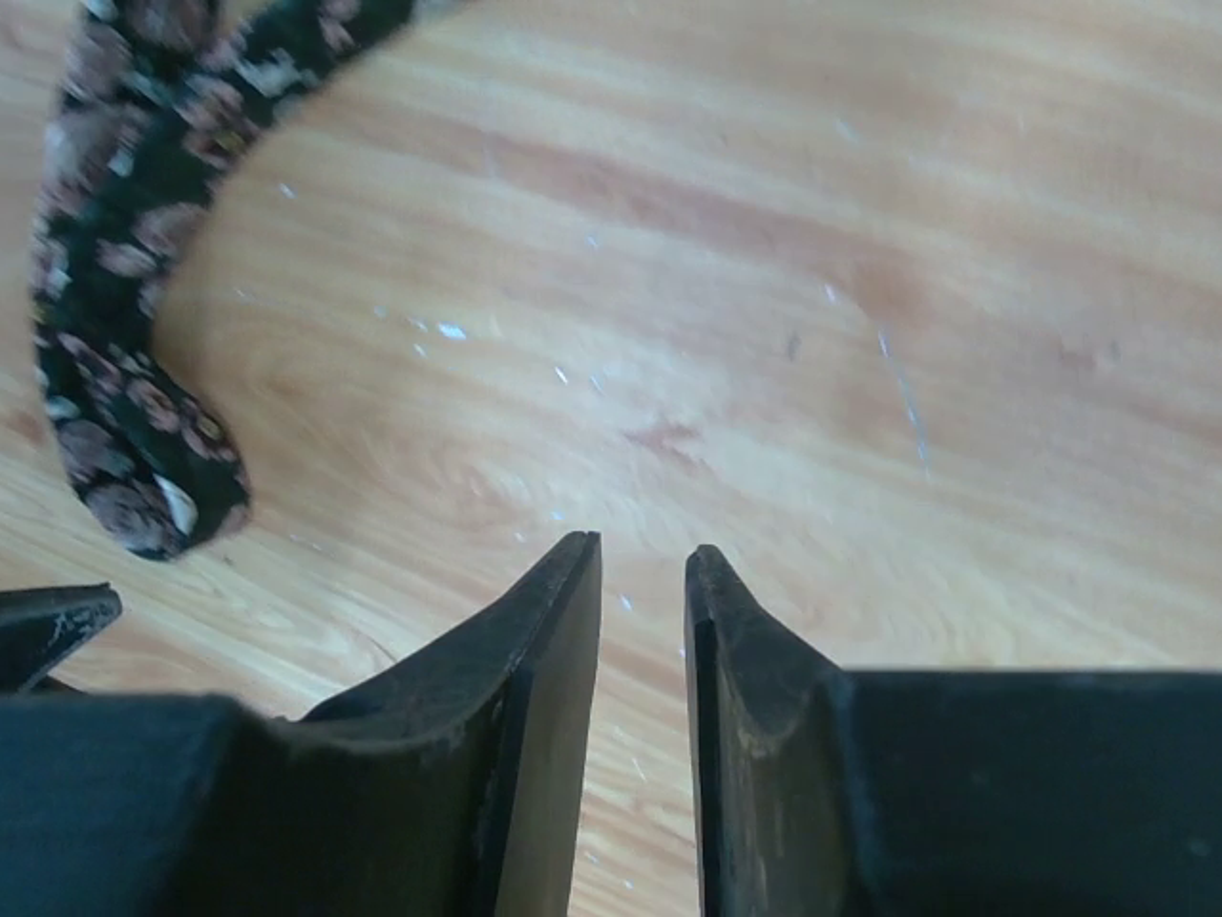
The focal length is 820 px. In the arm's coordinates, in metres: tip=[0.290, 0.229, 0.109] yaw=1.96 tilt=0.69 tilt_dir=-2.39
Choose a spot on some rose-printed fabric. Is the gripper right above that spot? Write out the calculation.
Rose-printed fabric: pixel (176, 90)
Going straight down, the gripper lands at: (745, 441)
Error right in the image ≈ -0.164 m
Error up in the image ≈ 0.101 m
Image right, in the arm's axes = (cos(yaw), sin(yaw)) = (cos(1.96), sin(1.96)) = (-0.379, 0.925)
Image up, in the arm's axes = (-sin(yaw), cos(yaw)) = (-0.925, -0.379)
Move = error right × image right + error up × image up = -0.164 × (-0.379, 0.925) + 0.101 × (-0.925, -0.379) = (-0.031, -0.190) m
Goal = tip + move = (0.290, 0.229) + (-0.031, -0.190) = (0.259, 0.039) m
Distance to move = √((-0.031)² + (-0.190)²) = 0.193 m
Lined up (within 0.02 m)? 0.193 ≥ 0.02, so no
